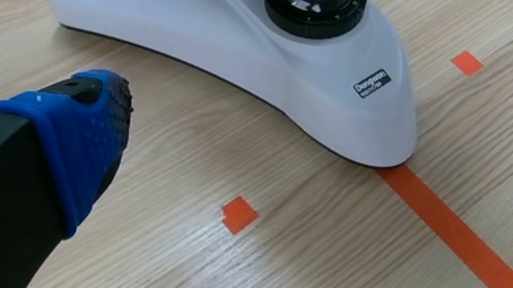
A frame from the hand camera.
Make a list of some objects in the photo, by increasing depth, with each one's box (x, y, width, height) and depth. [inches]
orange tape square: [222, 197, 37, 37]; 12.7 in
orange tape square: [451, 51, 33, 25]; 15.9 in

